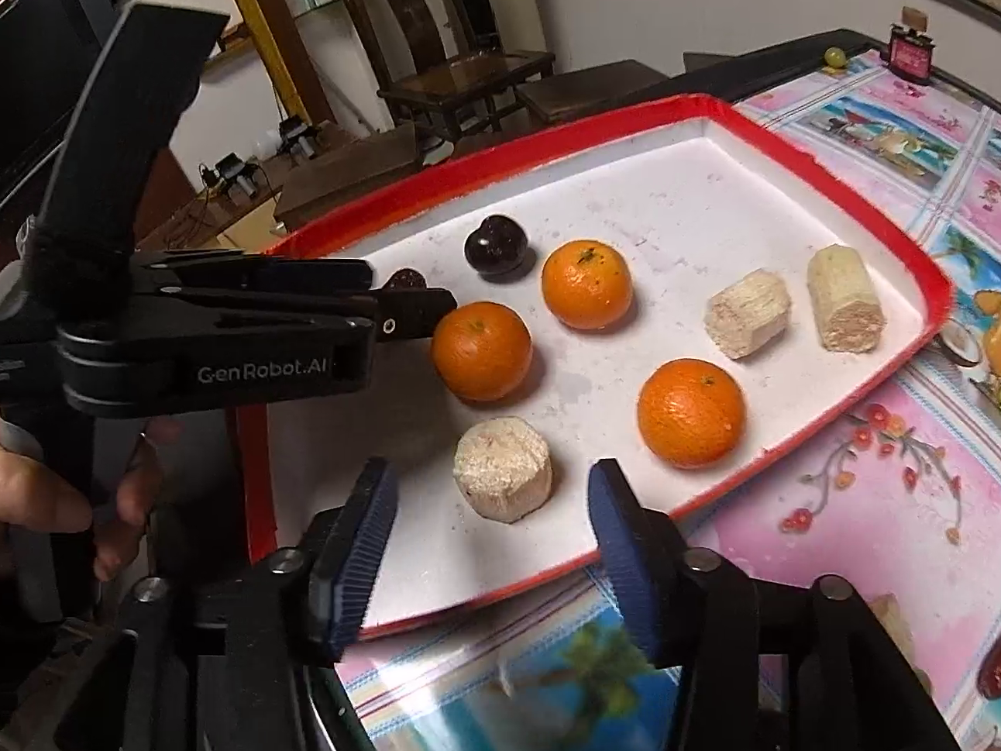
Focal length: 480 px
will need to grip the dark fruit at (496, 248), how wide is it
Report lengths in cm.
2.8

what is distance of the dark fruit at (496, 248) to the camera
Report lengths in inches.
8.2

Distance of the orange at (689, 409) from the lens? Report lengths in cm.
13.3

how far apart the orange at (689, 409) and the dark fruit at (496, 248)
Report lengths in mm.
113

